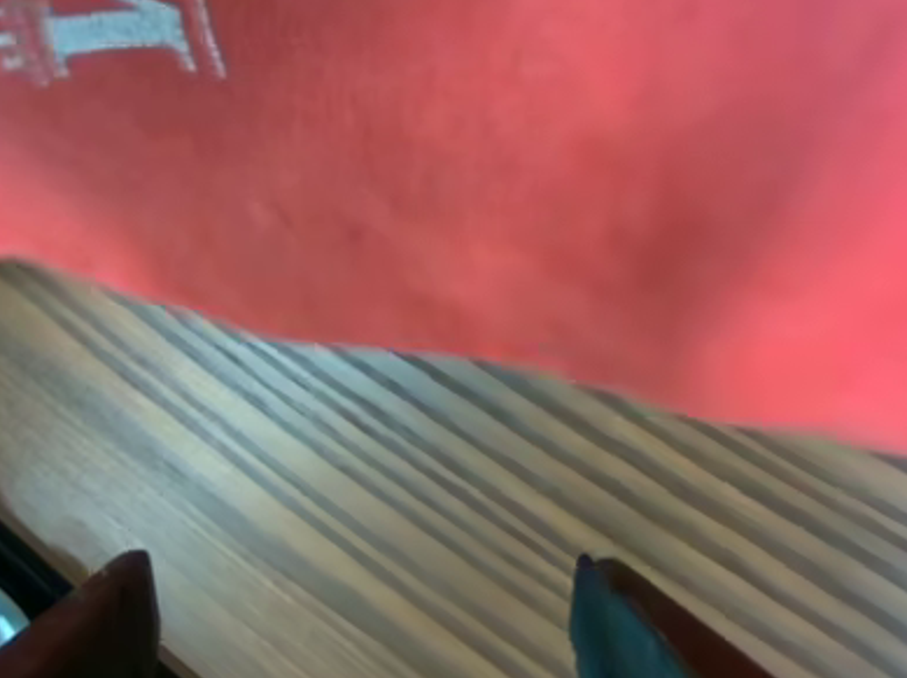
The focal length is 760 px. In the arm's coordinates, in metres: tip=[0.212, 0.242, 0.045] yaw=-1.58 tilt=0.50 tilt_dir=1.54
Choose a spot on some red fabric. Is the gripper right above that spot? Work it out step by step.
Red fabric: pixel (686, 147)
Where the gripper would land: (529, 394)
Offset right in the image ≈ 0.021 m
Offset up in the image ≈ 0.048 m
Image right, in the arm's axes = (cos(yaw), sin(yaw)) = (cos(-1.58), sin(-1.58)) = (-0.009, -1.000)
Image up, in the arm's axes = (-sin(yaw), cos(yaw)) = (1.000, -0.009)
Move = offset right · image right + offset up · image up = 0.021 · (-0.009, -1.000) + 0.048 · (1.000, -0.009) = (0.048, -0.021) m
Target = tip + move = (0.212, 0.242) + (0.048, -0.021) = (0.260, 0.221) m
Distance to move = √(0.048² + (-0.021)²) = 0.052 m
Lined up (within 0.02 m)? 0.052 ≥ 0.02, so no
